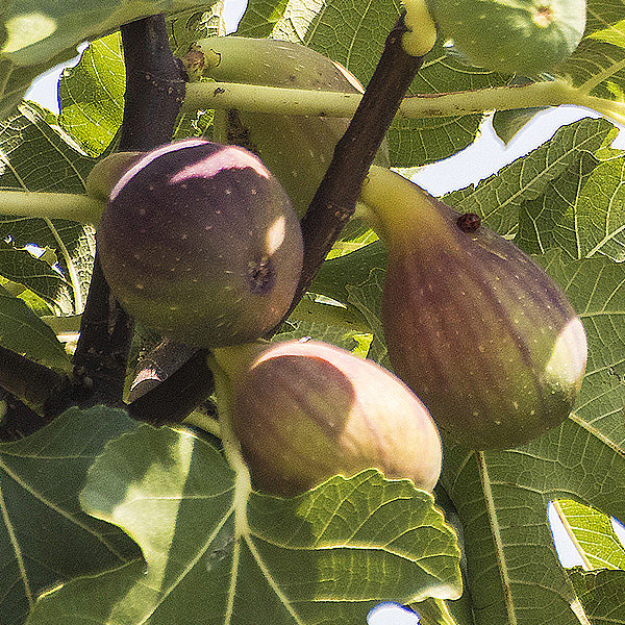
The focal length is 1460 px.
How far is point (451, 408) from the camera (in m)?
0.34
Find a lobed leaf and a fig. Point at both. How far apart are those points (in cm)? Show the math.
Lobed leaf: at (253, 551), depth ≈ 30.8 cm
Fig: at (472, 321), depth ≈ 33.9 cm
Difference across the image ≈ 7.0 cm
Depth difference = 33.9 - 30.8 = 3.1 cm
Distance = sqrt(difference across the image^2 + depth difference^2) = sqrt(7.0^2 + 3.1^2) = 7.7 cm
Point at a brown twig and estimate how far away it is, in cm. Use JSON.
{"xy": [327, 195], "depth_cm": 32.9}
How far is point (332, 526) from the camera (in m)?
0.30
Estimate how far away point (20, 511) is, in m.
0.32
